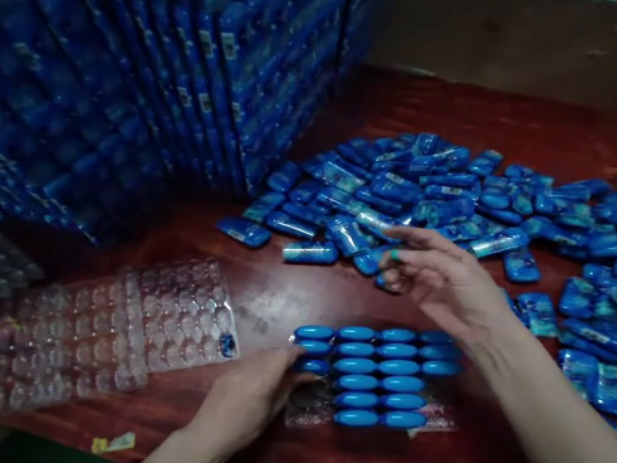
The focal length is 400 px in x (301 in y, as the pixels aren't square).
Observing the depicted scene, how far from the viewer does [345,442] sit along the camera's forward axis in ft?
1.160

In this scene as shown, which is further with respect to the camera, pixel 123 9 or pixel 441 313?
pixel 123 9

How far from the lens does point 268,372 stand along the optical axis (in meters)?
0.290

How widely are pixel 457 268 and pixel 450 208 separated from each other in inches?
8.82

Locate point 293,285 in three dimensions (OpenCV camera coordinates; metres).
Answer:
(-0.019, 0.089, 0.477)

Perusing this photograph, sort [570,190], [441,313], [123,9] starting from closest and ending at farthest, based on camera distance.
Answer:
[441,313], [123,9], [570,190]

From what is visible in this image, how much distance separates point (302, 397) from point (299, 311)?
12.4 cm

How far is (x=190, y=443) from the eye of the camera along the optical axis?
0.276 meters

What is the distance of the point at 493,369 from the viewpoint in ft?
0.949

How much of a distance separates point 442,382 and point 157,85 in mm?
491

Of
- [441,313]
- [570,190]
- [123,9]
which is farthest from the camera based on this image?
[570,190]

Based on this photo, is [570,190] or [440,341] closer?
[440,341]

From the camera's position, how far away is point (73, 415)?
0.355 metres

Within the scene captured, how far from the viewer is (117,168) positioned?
1.488 feet

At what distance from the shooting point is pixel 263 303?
1.503 ft

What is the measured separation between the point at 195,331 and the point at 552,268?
457 millimetres

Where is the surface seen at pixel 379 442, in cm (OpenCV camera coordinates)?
(7.1, 27.6, 35.4)

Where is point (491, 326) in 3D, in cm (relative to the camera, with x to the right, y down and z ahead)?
(13.8, 9.5, 28.7)

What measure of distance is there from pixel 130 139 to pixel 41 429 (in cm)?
40.4

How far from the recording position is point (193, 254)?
494mm

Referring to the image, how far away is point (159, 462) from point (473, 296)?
29.3 centimetres

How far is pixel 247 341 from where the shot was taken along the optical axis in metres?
0.420

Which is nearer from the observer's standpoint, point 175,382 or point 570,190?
point 175,382
